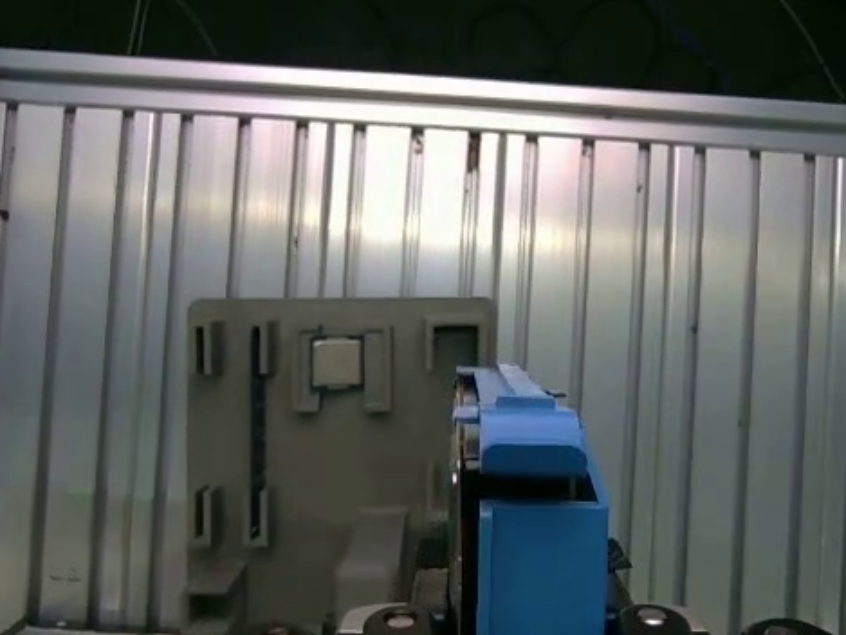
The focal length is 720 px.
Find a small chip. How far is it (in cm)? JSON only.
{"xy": [336, 365], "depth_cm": 47.3}
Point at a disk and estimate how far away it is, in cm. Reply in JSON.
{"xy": [525, 524], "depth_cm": 11.2}
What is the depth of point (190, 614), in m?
0.441
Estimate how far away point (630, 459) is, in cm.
49.8
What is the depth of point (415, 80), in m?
0.499
